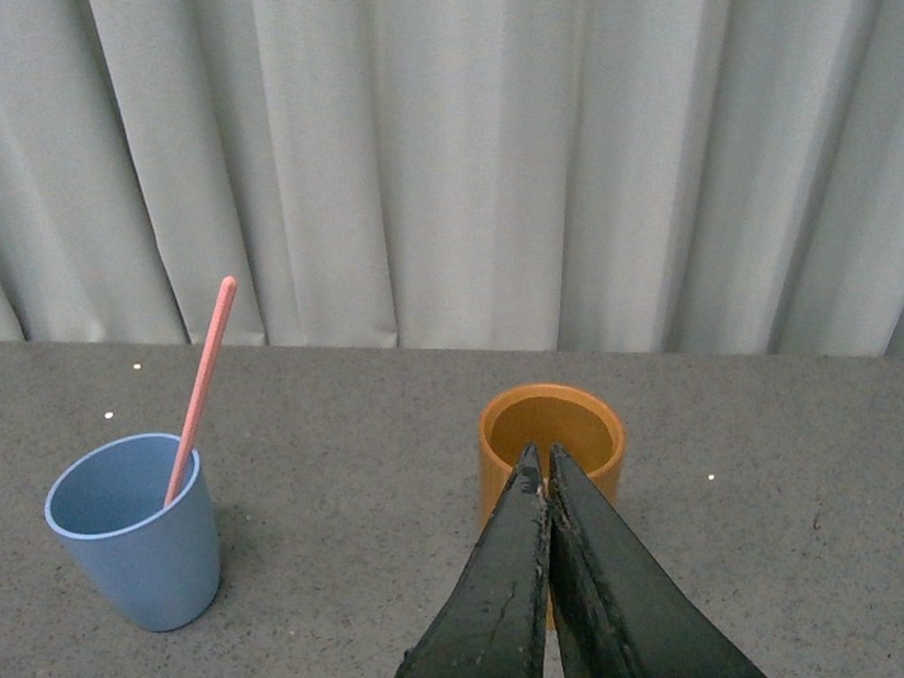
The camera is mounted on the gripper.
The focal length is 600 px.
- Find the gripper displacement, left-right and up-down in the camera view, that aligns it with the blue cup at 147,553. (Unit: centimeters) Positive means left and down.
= (+18.5, +19.7)
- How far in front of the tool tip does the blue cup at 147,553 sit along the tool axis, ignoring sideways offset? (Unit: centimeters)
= 13.8
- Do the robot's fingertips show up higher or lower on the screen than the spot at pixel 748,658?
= higher
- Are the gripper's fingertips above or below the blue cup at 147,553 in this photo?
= above
